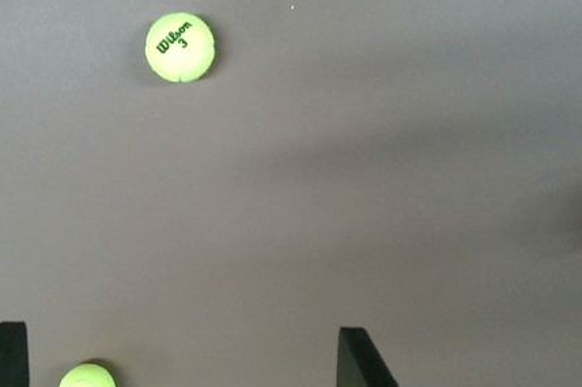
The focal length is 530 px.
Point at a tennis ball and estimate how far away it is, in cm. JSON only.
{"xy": [180, 42], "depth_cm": 50.1}
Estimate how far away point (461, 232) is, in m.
0.601
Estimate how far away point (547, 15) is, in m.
0.546
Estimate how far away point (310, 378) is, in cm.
64.8
